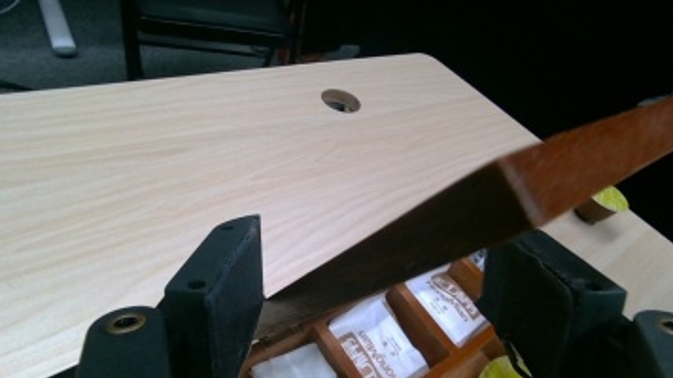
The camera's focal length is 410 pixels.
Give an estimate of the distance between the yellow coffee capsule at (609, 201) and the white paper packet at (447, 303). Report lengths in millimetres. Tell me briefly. Around 292 mm, point to point.
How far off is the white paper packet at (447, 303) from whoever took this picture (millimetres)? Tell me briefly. 282 mm from the camera.
